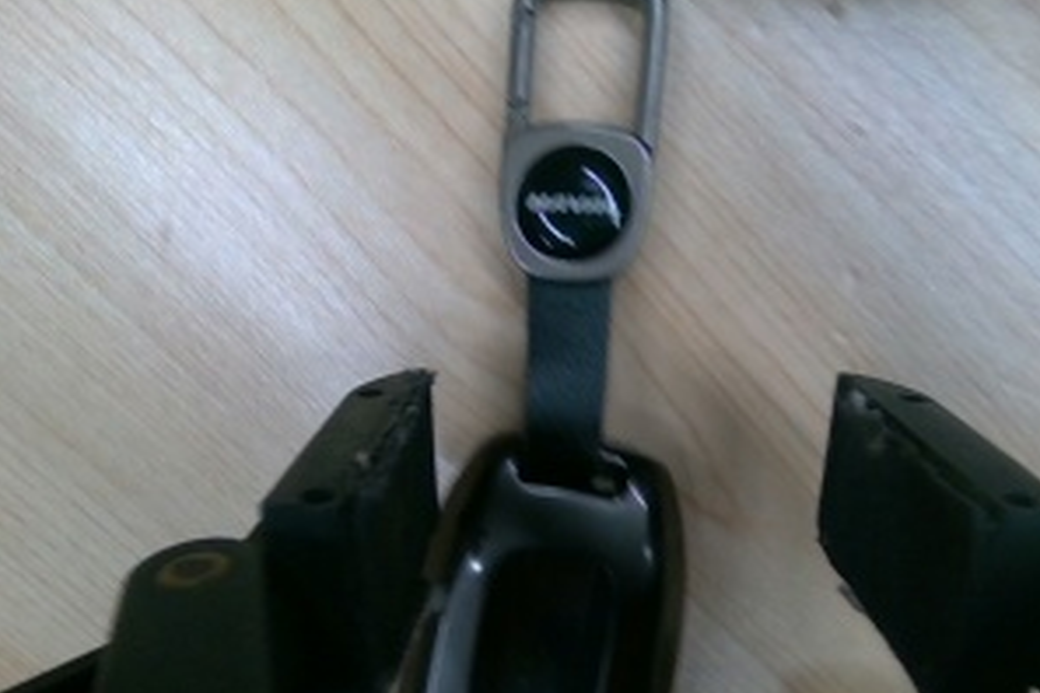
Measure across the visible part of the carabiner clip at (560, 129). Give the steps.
Actual size ≈ 2.1 cm
Edge pixels: (509, 126), (655, 135)
Size in the image = sqrt((655 - 509)^2 + (135 - 126)^2) = 146 px
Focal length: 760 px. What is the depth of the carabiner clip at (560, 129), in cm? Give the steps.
Distance from the camera = focal length * actual size / size in the image = 760 * 2.1 / 146 = 10.9 cm
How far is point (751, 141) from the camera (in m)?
0.110
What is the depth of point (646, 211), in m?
0.102
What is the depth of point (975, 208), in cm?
11.1
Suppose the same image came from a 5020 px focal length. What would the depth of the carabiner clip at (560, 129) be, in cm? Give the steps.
Distance from the camera = focal length * actual size / size in the image = 5020 * 2.1 / 146 = 72.2 cm
